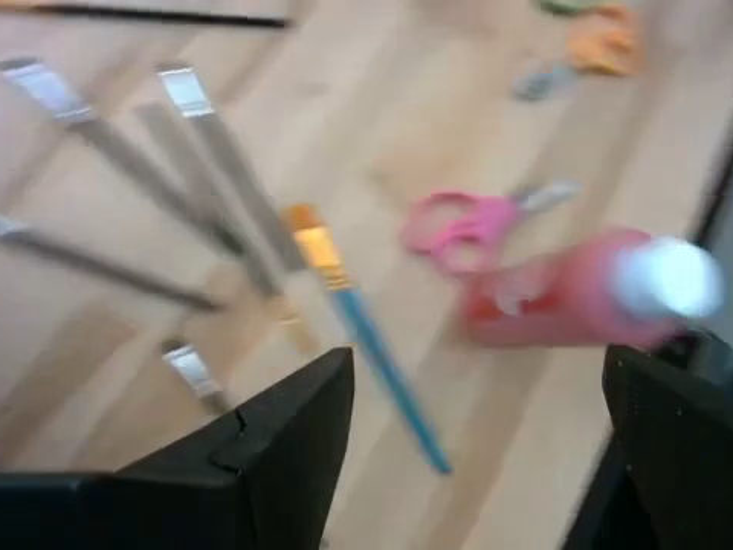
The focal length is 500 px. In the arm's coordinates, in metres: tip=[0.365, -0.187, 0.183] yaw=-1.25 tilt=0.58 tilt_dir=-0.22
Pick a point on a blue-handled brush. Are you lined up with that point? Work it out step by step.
Blue-handled brush: pixel (379, 359)
Spot straight below the gripper: (348, 356)
Error right in the picture ≈ 0.017 m
Error up in the picture ≈ -0.002 m
Picture right, in the arm's axes = (cos(yaw), sin(yaw)) = (cos(-1.25), sin(-1.25)) = (0.315, -0.949)
Picture up, in the arm's axes = (-sin(yaw), cos(yaw)) = (0.949, 0.315)
Move = error right · picture right + error up · picture up = 0.017 · (0.315, -0.949) + (-0.002) · (0.949, 0.315) = (0.003, -0.017) m
Goal = tip + move = (0.365, -0.187) + (0.003, -0.017) = (0.368, -0.204) m
Length of the move = √(0.003² + (-0.017)²) = 0.017 m
Lined up (within 0.02 m)? 0.017 < 0.02, so yes
